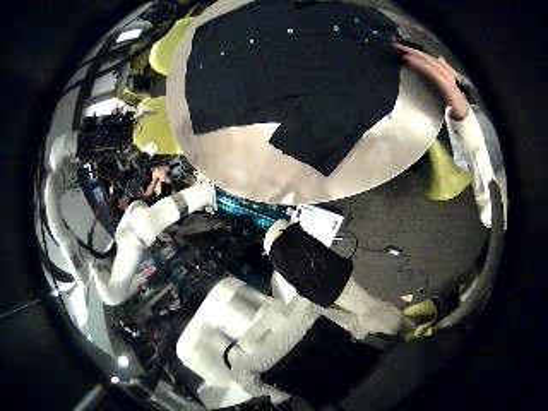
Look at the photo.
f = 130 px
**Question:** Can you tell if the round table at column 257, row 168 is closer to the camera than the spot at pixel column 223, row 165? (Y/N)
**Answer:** Y

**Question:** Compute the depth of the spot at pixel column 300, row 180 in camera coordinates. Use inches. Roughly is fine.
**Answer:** 11 inches

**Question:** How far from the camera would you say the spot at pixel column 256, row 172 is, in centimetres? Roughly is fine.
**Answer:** 31 centimetres

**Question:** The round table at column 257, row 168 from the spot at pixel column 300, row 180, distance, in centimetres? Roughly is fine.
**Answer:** 11 centimetres

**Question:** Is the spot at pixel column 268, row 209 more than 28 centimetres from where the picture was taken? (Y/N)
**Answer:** Y

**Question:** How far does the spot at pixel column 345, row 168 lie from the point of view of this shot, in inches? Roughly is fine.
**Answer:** 9 inches

